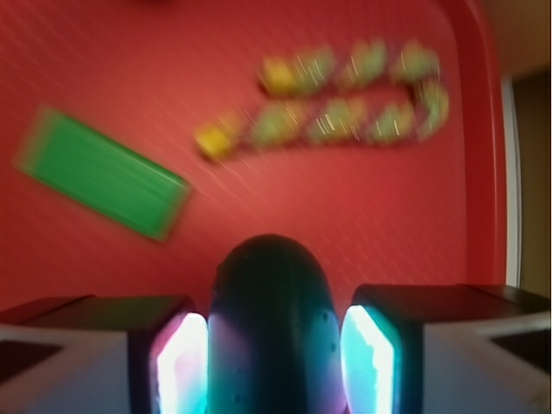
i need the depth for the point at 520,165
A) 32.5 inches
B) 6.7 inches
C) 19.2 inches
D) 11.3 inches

B) 6.7 inches

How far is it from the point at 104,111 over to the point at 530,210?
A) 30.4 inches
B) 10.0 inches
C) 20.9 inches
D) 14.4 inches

B) 10.0 inches

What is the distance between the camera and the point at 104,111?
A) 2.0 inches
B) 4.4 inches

B) 4.4 inches

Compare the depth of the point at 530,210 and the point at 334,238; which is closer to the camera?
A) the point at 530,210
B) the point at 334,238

B) the point at 334,238

